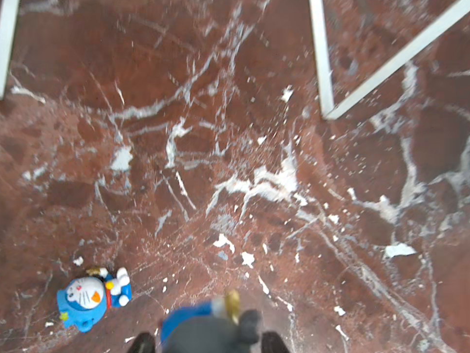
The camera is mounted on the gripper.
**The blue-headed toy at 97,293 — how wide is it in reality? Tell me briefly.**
Probably around 1.0 in.

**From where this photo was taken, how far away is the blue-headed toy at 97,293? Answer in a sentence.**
It's about 8.4 in away.

